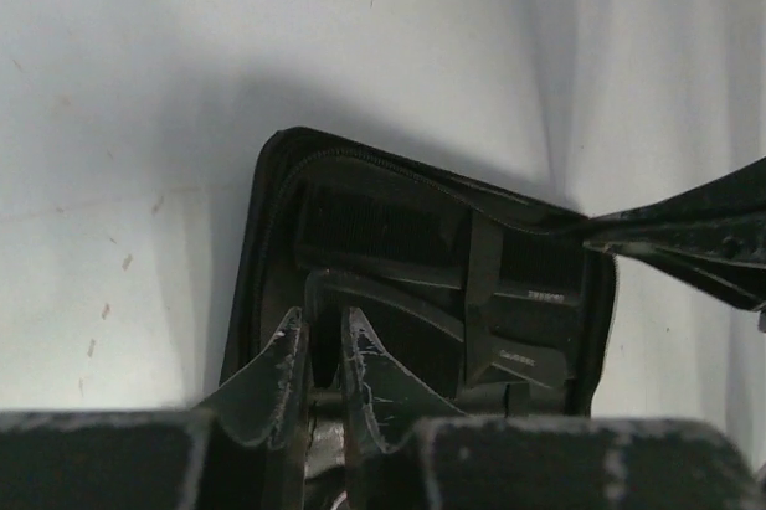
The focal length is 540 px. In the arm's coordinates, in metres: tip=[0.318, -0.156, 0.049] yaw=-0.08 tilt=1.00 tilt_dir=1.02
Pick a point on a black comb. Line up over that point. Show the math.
Black comb: at (375, 222)
Spot straight below the gripper: (260, 308)
Offset right in the picture: about 0.049 m
Offset up in the picture: about 0.030 m
Picture right, in the arm's axes = (cos(yaw), sin(yaw)) = (cos(-0.08), sin(-0.08)) = (0.997, -0.080)
Picture up, in the arm's axes = (-sin(yaw), cos(yaw)) = (0.080, 0.997)
Move = offset right * picture right + offset up * picture up = 0.049 * (0.997, -0.080) + 0.030 * (0.080, 0.997) = (0.051, 0.026) m
Target = tip + move = (0.318, -0.156) + (0.051, 0.026) = (0.369, -0.130) m
Length of the move = sqrt(0.051^2 + 0.026^2) = 0.057 m
Lined up already (within 0.02 m)? 0.057 >= 0.02, so no
